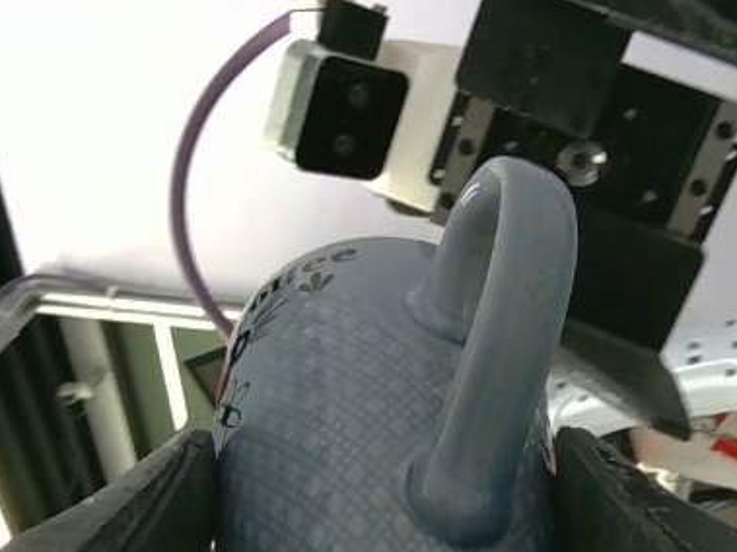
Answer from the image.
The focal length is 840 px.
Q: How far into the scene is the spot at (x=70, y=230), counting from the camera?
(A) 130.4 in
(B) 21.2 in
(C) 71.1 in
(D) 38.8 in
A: (D)
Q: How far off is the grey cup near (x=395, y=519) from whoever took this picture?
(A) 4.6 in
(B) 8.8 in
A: (A)
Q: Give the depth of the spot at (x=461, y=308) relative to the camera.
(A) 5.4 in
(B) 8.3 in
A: (A)
